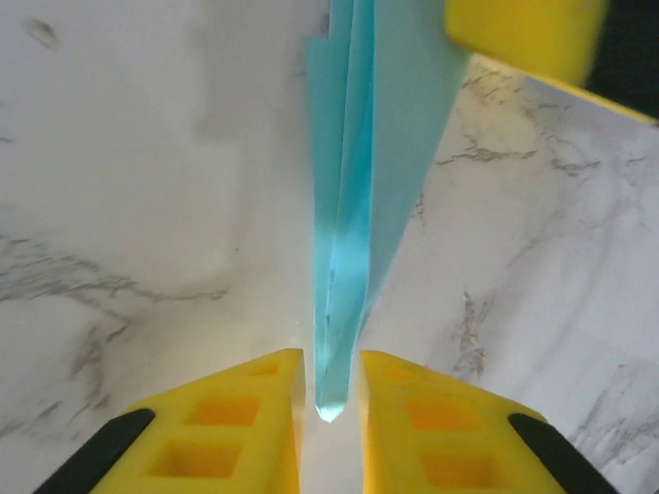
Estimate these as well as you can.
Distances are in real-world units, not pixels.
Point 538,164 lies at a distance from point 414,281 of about 6.3 cm.
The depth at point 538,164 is 13.9 cm.
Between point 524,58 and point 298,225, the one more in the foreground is point 524,58.
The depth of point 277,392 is 6.9 cm.
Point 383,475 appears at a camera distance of 6.1 cm.
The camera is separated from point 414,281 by 12.3 cm.
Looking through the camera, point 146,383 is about 9.1 cm away.
